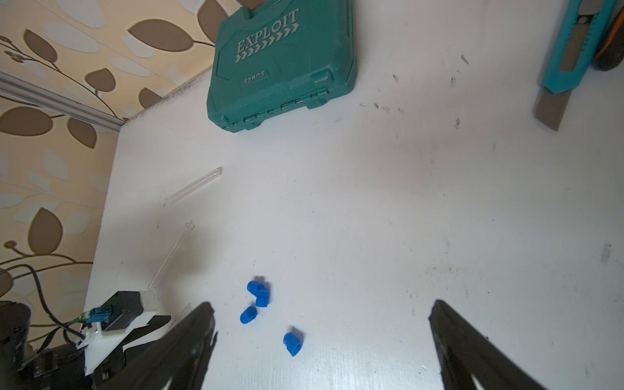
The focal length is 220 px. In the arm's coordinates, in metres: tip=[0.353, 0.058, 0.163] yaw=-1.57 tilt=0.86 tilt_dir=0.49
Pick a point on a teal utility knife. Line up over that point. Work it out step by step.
Teal utility knife: pixel (571, 51)
Where the gripper would land: (389, 281)
Gap right in the picture ≈ 0.167 m
Gap up in the picture ≈ 0.182 m
Picture right, in the arm's axes = (cos(yaw), sin(yaw)) = (cos(-1.57), sin(-1.57)) = (0.001, -1.000)
Picture up, in the arm's axes = (-sin(yaw), cos(yaw)) = (1.000, 0.001)
Move = gap right · picture right + gap up · picture up = 0.167 · (0.001, -1.000) + 0.182 · (1.000, 0.001) = (0.182, -0.167) m
Goal = tip + move = (0.353, 0.058) + (0.182, -0.167) = (0.535, -0.109) m
Length of the move = √(0.182² + (-0.167)²) = 0.247 m
Lined up before moving (within 0.02 m)? 0.247 ≥ 0.02, so no
